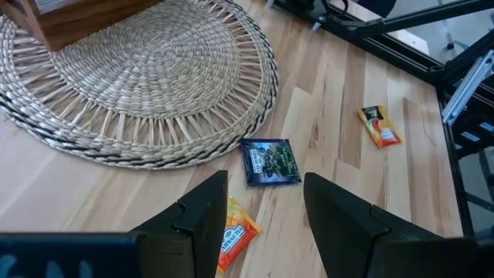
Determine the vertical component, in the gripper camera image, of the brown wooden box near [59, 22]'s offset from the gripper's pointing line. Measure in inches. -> up by 3.5in
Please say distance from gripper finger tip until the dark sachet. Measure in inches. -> approx. 8.3in
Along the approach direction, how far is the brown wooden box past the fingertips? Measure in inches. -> approx. 8.8in
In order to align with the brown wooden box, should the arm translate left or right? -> left
